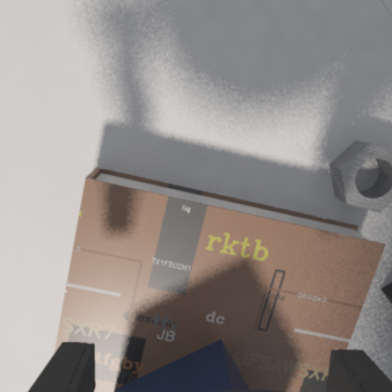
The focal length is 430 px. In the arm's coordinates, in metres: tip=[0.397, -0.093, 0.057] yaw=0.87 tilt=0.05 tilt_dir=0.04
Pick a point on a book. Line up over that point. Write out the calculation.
Book: pixel (209, 285)
Going straight down, the gripper lands at: (200, 298)
Offset right in the image ≈ 0.003 m
Offset up in the image ≈ 0.005 m
Image right, in the arm's axes = (cos(yaw), sin(yaw)) = (cos(0.87), sin(0.87)) = (0.645, 0.764)
Image up, in the arm's axes = (-sin(yaw), cos(yaw)) = (-0.764, 0.645)
Move = offset right · image right + offset up · image up = 0.003 · (0.645, 0.764) + 0.005 · (-0.764, 0.645) = (-0.002, 0.006) m
New position = tip + move = (0.397, -0.093) + (-0.002, 0.006) = (0.395, -0.087) m
Distance to move = √((-0.002)² + 0.006²) = 0.006 m
Lined up already (within 0.02 m)? 0.006 < 0.02, so yes
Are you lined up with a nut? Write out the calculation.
Nut: pixel (384, 183)
Going straight down, the gripper lands at: (200, 298)
Offset right in the image ≈ 0.078 m
Offset up in the image ≈ 0.045 m
Image right, in the arm's axes = (cos(yaw), sin(yaw)) = (cos(0.87), sin(0.87)) = (0.645, 0.764)
Image up, in the arm's axes = (-sin(yaw), cos(yaw)) = (-0.764, 0.645)
Move = offset right · image right + offset up · image up = 0.078 · (0.645, 0.764) + 0.045 · (-0.764, 0.645) = (0.016, 0.089) m
New position = tip + move = (0.397, -0.093) + (0.016, 0.089) = (0.413, -0.004) m
Distance to move = √(0.016² + 0.089²) = 0.090 m
Lined up (within 0.02 m)? 0.090 ≥ 0.02, so no
